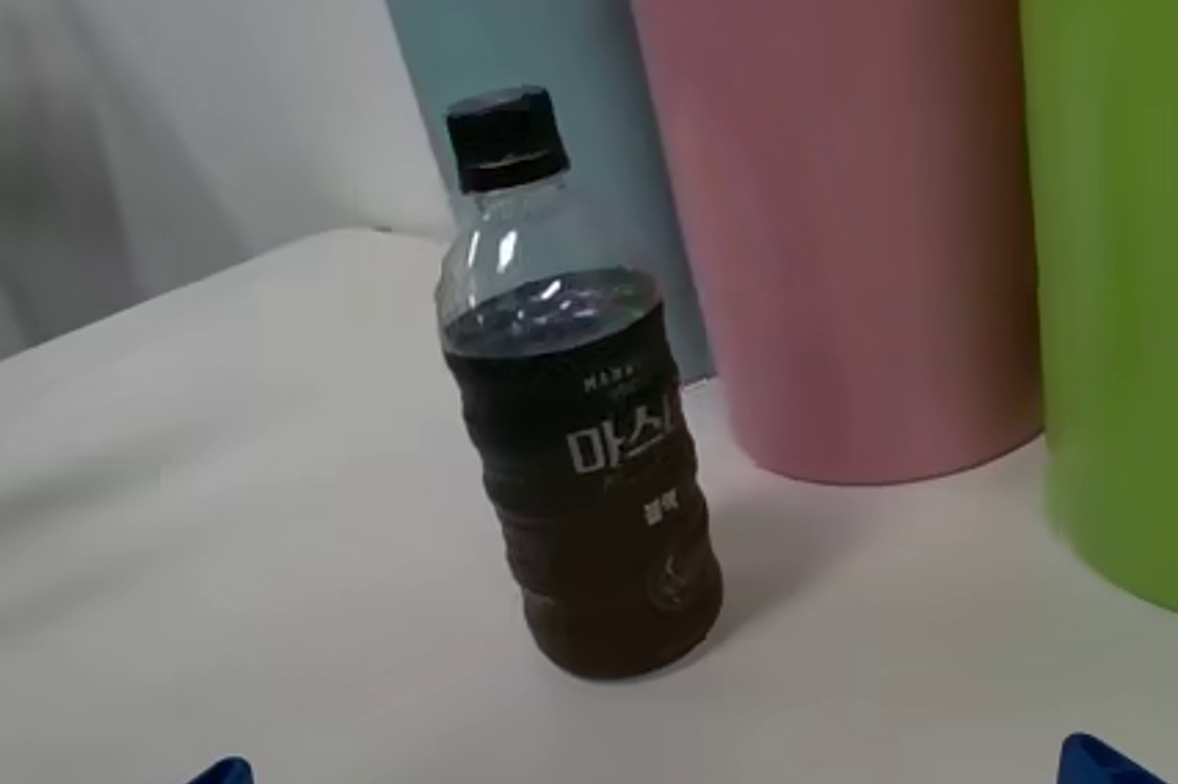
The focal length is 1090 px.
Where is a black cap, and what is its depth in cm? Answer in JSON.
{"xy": [495, 142], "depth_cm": 29.3}
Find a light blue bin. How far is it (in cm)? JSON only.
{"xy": [558, 1], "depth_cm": 44.5}
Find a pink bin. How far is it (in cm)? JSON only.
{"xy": [840, 98], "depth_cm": 35.4}
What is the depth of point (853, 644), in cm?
35.0
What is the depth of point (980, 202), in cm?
37.6
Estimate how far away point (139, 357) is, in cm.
79.6
